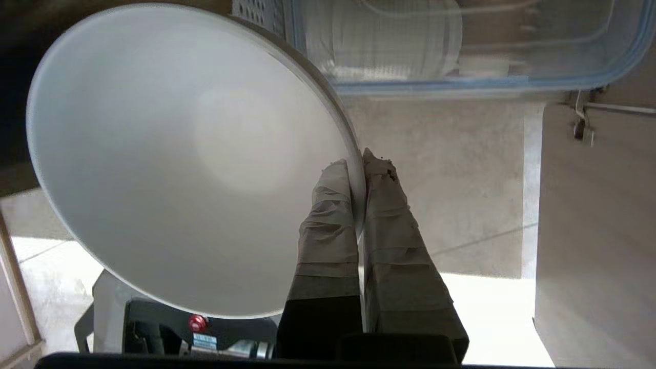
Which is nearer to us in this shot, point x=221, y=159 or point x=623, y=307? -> point x=221, y=159
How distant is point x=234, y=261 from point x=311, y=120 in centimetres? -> 7.3
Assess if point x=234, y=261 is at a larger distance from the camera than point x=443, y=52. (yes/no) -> no
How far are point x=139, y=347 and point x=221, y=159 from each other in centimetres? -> 60.4
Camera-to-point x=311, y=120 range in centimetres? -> 13.7
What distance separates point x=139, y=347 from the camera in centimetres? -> 59.0
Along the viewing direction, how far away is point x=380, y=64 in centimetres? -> 31.7
